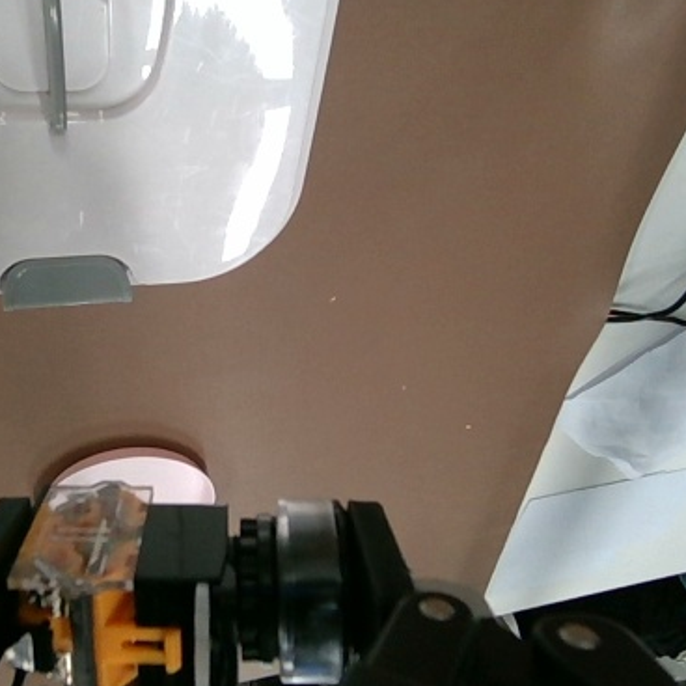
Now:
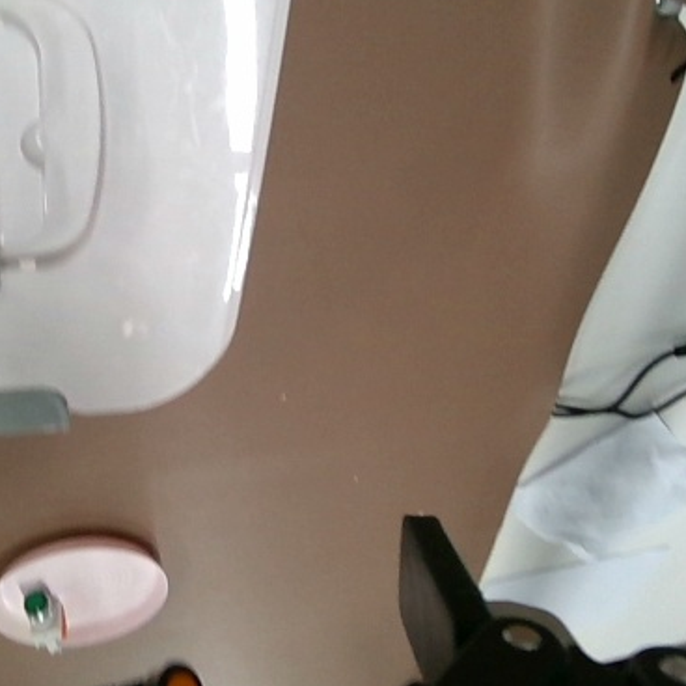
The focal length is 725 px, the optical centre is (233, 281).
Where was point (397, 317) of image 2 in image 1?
[452, 212]
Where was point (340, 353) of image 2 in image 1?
[392, 251]
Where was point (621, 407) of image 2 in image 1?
[677, 313]
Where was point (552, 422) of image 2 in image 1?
[606, 329]
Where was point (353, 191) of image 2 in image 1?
[411, 70]
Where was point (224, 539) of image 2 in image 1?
[270, 449]
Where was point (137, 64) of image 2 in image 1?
out of view
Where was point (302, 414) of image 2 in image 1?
[352, 317]
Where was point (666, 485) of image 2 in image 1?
out of view
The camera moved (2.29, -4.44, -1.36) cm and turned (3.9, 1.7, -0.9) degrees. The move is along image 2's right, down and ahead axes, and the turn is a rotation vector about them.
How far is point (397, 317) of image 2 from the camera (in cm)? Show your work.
Same point in image 1: (452, 212)
Lens distortion: small
Corrected for the turn = (452, 212) rotated by (-3.9, -1.7, 0.9) degrees = (429, 265)
Disparity in y = 265 − 317 = -52 px
Pixels from centre = 265 − 281 = -16 px
Depth = (focal length × move down − pixels from centre × move ahead) / disparity = (725 × (-4.44) − (-16) × (-1.36)) / (-52) = (-3219 − 21.76) / (-52) = -3240.76 / (-52) = 62.3 cm
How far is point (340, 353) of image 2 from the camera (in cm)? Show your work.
Same point in image 1: (392, 251)
Lens distortion: small
Corrected for the turn = (392, 251) rotated by (-3.9, -1.7, 0.9) degrees = (370, 303)
Disparity in y = 303 − 353 = -50 px
Pixels from centre = 303 − 281 = 22 px
Depth = (focal length × move down − pixels from centre × move ahead) / disparity = (725 × (-4.44) − 22 × (-1.36)) / (-50) = (-3219 − (-29.92)) / (-50) = -3189.08 / (-50) = 63.8 cm
